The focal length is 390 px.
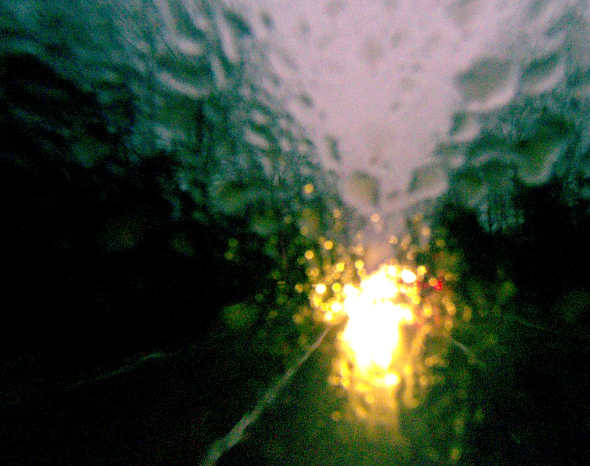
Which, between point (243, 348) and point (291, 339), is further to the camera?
point (291, 339)

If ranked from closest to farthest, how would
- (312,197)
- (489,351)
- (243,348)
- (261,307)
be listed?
(489,351)
(243,348)
(261,307)
(312,197)

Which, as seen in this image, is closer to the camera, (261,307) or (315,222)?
(261,307)

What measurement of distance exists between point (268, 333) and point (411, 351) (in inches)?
265

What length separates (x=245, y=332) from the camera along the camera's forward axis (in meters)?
15.0

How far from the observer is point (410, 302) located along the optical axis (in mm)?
24827

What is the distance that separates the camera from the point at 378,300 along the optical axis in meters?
24.3

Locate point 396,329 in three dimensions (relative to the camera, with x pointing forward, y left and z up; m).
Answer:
(12.33, -3.31, -3.15)

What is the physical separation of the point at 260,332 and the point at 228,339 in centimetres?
117

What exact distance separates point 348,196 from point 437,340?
6347cm

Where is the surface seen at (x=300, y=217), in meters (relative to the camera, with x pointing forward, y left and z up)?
(45.49, -0.61, 1.70)

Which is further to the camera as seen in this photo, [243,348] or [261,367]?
[243,348]

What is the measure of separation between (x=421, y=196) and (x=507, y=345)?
64236 mm

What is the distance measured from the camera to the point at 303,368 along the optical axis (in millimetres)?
7507

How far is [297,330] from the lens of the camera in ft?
46.9

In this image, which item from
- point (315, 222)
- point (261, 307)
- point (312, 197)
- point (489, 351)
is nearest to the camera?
point (489, 351)

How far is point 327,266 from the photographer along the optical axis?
227 ft

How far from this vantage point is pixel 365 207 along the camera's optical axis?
239 ft

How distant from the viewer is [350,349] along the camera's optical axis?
359 inches

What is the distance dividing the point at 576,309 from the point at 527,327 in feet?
30.7

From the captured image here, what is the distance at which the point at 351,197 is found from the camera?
72552mm

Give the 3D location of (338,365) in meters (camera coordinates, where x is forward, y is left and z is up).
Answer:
(7.45, -0.82, -2.59)

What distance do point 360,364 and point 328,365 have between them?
0.64 metres
